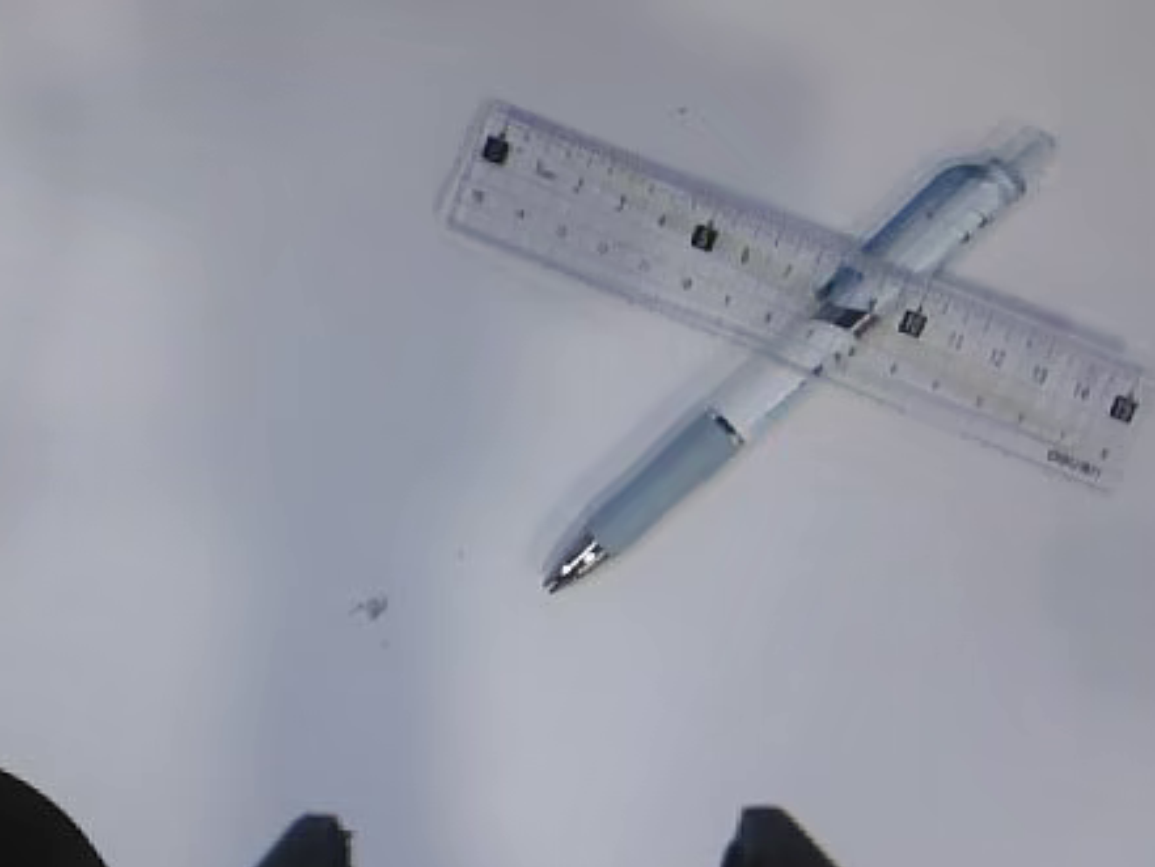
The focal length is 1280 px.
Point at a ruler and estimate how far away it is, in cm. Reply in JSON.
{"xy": [959, 354], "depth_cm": 28.7}
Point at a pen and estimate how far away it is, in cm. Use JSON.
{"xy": [959, 202], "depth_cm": 28.5}
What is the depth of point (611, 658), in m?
0.304
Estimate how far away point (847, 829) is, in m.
0.315
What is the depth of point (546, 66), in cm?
28.1
